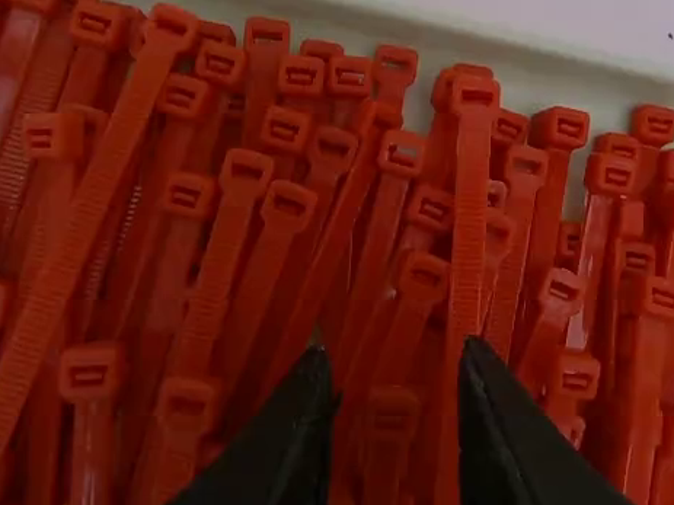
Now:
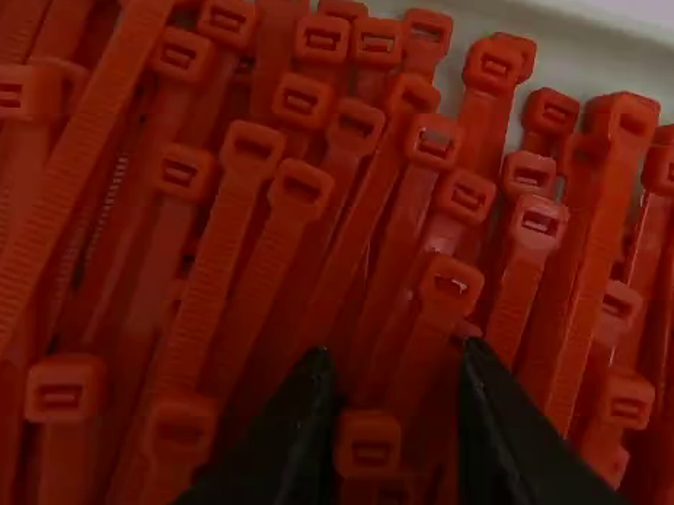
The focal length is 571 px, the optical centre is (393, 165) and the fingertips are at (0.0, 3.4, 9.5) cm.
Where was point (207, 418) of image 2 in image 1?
[209, 391]
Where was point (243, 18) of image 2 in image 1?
[233, 61]
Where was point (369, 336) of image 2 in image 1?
[355, 331]
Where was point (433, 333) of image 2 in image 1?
[411, 321]
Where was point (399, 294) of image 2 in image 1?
[380, 289]
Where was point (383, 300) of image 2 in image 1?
[366, 300]
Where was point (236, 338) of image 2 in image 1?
[238, 335]
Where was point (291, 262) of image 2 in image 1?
[283, 267]
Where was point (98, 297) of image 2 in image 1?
[123, 304]
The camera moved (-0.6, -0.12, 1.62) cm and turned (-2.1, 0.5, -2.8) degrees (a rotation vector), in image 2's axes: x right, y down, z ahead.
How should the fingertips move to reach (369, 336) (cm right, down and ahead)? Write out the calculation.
Match in image 1: (355, 331)
Lens distortion: small
Without the rotation = (355, 331) rotated by (2.1, -0.5, 2.8) degrees = (343, 306)
Parallax in y = 306 - 336 = -30 px
Pixels from centre = 306 - 165 = 141 px
Depth = (focal length · move down - pixels from centre · move ahead) / parallax = (571 · (-0.12) - 141 · 1.62) / (-30) = (-68.52 - 228.42) / (-30) = -296.94 / (-30) = 9.9 cm
Right of the camera = (x - centre x) · depth / focal length = (369 - 393) · 9.9 / 571 = -0.4 cm
Down from the camera = (y - centre y) · depth / focal length = (336 - 165) · 9.9 / 571 = 3.0 cm
From the fingertips = (right, down, depth) - fingertips = (-0.4, 3.0, 9.9) - (0.0, 3.4, 9.5) = (-0.4, -0.4, 0.4) cm
Between the fingers? maybe
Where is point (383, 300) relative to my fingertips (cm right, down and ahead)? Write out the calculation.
Match in image 1: (366, 300)
Lens distortion: small
Without the rotation = (366, 300) rotated by (2.1, -0.5, 2.8) degrees = (355, 277)
Parallax in x = 355 - 383 = -28 px
Pixels from centre = 355 - 393 = -38 px
Depth = (focal length · move right - pixels from centre · move ahead) / parallax = (571 · (-0.6) - (-38) · 1.62) / (-28) = (-342.6 - (-61.56)) / (-28) = -281.04 / (-28) = 10.0 cm
Right of the camera = (x - centre x) · depth / focal length = (383 - 393) · 10.0 / 571 = -0.2 cm
Down from the camera = (y - centre y) · depth / focal length = (300 - 165) · 10.0 / 571 = 2.4 cm
From the fingertips = (right, down, depth) - fingertips = (-0.2, 2.4, 10.0) - (0.0, 3.4, 9.5) = (-0.2, -1.0, 0.5) cm
Between the fingers? maybe
